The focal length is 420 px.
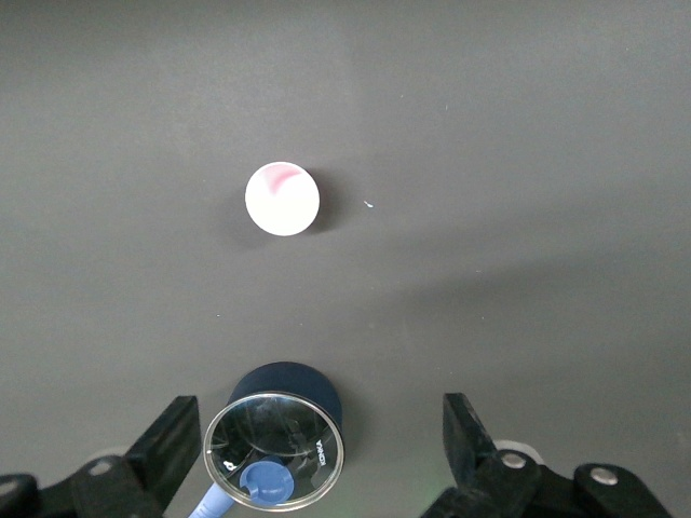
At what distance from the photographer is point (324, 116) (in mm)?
478

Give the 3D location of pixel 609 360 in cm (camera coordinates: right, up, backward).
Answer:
(35.1, -13.1, -55.9)

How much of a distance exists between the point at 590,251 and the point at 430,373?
256 mm

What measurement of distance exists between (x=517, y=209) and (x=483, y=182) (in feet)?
0.181

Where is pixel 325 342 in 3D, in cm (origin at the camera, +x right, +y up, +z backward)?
(-3.1, -10.4, -55.2)

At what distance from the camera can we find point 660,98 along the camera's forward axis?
472 millimetres

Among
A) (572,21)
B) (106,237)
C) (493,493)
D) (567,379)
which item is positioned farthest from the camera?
(567,379)

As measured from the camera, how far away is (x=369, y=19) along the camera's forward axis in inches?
17.78

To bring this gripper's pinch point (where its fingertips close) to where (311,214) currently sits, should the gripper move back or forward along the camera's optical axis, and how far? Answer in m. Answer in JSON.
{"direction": "forward", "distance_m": 0.264}

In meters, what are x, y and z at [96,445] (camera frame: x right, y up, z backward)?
(-0.362, -0.261, -0.594)

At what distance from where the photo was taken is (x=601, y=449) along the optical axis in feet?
1.952

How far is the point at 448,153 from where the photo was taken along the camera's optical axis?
19.24 inches

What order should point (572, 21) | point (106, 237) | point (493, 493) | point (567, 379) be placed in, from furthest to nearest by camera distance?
1. point (567, 379)
2. point (106, 237)
3. point (572, 21)
4. point (493, 493)

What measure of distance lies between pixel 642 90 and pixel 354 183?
13.50 inches

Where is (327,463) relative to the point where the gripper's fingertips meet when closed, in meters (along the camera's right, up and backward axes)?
(-0.015, -0.177, -0.334)

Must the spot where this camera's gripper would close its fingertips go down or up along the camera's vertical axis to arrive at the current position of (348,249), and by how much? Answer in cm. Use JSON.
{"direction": "up", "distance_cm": 7.9}

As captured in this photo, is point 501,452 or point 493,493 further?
point 501,452

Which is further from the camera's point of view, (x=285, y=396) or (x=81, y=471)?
(x=285, y=396)

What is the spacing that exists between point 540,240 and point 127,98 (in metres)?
0.516

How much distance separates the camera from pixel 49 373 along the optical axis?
22.21 inches

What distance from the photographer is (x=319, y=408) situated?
0.482m

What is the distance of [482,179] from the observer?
0.496 metres

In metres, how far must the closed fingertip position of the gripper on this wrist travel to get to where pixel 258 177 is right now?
0.317

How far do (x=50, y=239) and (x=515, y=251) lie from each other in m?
0.579

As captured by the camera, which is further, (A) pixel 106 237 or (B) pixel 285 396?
(A) pixel 106 237

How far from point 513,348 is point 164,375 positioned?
1.543 ft

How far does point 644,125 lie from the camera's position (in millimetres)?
480
